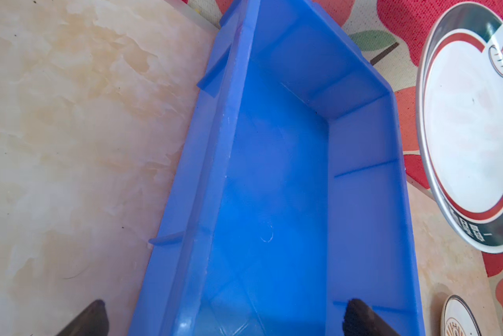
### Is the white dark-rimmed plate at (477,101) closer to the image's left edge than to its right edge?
no

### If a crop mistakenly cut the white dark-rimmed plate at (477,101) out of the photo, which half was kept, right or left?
left

